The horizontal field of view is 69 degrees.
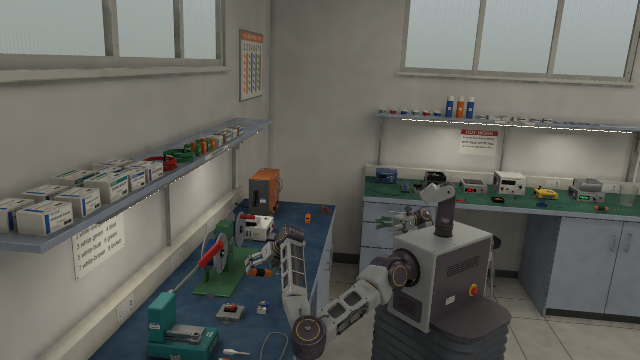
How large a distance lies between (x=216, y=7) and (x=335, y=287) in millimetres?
2329

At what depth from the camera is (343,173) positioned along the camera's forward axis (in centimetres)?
412.1

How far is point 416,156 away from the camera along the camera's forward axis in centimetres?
401.0

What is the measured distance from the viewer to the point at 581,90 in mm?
3731

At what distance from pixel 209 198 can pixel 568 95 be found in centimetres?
294.9

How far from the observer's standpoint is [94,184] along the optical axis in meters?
1.206

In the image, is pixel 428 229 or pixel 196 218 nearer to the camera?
pixel 428 229

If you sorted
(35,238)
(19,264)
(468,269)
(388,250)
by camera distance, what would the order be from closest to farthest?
(35,238)
(19,264)
(468,269)
(388,250)

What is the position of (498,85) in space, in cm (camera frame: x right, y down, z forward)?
(145.3, -76.9, 379.4)

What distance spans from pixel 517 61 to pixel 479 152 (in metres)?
0.787

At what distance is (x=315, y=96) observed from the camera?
398.6 centimetres

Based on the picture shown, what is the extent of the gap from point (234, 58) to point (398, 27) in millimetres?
1498

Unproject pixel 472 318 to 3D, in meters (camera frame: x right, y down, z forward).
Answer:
(0.526, 0.478, 1.608)

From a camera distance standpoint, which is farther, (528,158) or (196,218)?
(528,158)

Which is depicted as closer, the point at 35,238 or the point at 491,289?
the point at 35,238

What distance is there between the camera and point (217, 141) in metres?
2.035

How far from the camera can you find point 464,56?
12.515 ft

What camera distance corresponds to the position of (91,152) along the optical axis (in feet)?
4.977

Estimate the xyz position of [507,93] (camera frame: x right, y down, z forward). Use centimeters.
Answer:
(152.9, -70.5, 380.1)

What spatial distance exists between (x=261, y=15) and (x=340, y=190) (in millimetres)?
1606

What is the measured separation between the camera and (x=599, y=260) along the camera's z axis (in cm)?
335.9

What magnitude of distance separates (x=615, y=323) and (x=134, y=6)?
12.494 feet

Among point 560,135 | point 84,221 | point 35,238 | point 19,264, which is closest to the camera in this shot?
point 35,238
